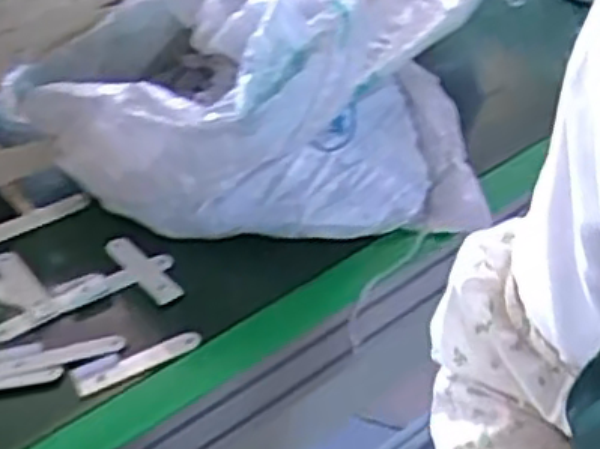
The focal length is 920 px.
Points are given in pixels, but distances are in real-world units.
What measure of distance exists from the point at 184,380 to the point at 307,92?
0.244 m

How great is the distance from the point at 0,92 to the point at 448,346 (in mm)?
667

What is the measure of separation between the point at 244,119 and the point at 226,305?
0.533 feet

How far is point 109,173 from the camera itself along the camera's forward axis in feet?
2.585

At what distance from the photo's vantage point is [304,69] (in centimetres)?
71.7

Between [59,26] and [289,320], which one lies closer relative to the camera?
[289,320]

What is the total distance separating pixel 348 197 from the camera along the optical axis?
0.799m

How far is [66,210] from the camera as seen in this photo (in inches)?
34.44

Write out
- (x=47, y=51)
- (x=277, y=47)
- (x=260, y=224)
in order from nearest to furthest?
1. (x=277, y=47)
2. (x=260, y=224)
3. (x=47, y=51)

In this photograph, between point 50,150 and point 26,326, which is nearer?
point 26,326

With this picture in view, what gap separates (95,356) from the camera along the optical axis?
0.736m

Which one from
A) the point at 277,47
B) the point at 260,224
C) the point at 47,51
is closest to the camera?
the point at 277,47

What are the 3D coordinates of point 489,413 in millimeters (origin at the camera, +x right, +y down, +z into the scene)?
(82, 82, 392)

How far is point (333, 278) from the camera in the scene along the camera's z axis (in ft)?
2.548

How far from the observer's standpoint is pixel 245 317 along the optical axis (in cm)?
75.6

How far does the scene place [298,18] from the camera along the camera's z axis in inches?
29.10

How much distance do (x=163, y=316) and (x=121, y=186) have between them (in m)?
0.117

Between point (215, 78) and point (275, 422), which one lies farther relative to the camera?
point (215, 78)

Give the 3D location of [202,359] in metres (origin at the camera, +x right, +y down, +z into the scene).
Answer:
(-0.077, 0.107, 0.728)

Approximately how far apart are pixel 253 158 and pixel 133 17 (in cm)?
21.3

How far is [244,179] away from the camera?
77.5 centimetres

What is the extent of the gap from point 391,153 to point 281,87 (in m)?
0.150

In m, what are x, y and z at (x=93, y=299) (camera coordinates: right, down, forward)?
(-0.174, 0.064, 0.788)
